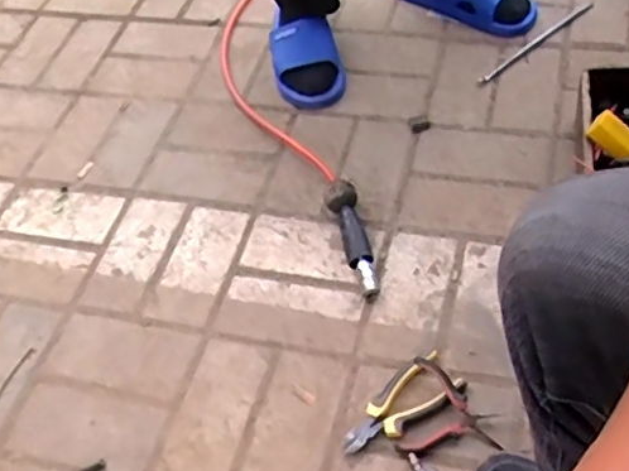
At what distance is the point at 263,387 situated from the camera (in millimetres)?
839

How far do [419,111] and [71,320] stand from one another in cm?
56.0

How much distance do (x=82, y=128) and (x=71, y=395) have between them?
455mm

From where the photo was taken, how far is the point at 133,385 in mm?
870

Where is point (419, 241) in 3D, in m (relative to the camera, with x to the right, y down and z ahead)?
(0.139, 0.008, 0.916)

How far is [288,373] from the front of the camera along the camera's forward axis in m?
0.84

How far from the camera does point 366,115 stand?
1039 millimetres

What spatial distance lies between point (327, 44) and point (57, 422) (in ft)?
2.14

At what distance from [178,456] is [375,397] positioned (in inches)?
9.17

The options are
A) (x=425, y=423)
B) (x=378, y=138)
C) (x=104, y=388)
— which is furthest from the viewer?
(x=378, y=138)

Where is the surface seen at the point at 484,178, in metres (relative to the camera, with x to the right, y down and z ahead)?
(0.235, -0.079, 0.957)

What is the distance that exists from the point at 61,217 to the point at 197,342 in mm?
314

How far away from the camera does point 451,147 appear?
3.234ft

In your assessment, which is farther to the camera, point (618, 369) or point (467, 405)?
point (467, 405)

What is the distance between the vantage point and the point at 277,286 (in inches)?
36.20

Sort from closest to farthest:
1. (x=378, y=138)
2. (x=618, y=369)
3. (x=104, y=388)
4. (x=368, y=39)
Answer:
(x=618, y=369) → (x=104, y=388) → (x=378, y=138) → (x=368, y=39)

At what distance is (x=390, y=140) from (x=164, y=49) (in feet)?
1.53

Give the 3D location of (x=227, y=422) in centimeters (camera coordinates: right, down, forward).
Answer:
(-9.9, 21.6, 82.2)

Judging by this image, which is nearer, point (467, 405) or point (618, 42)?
point (467, 405)

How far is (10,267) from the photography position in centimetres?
100.6

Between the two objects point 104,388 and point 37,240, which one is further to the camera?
point 37,240

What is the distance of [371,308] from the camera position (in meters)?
0.87

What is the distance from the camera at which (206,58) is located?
3.933 feet
